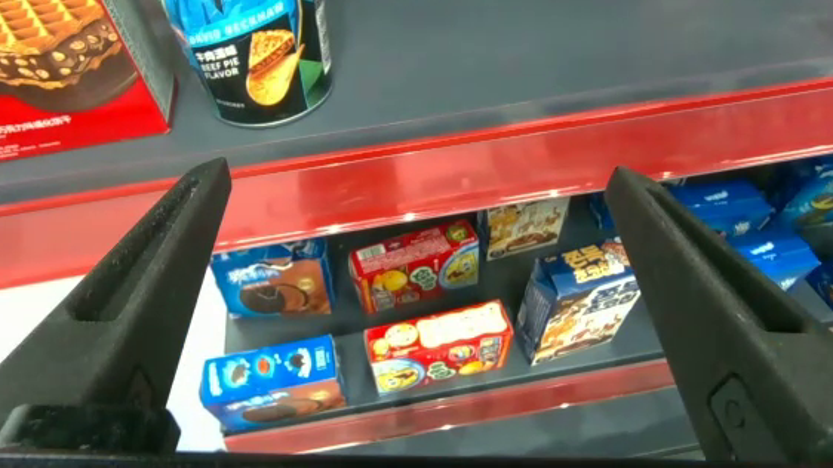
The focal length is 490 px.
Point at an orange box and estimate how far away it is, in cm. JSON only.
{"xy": [433, 348], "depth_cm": 47.7}
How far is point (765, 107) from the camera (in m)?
0.23
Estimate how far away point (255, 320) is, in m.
0.57
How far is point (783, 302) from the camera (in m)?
0.08
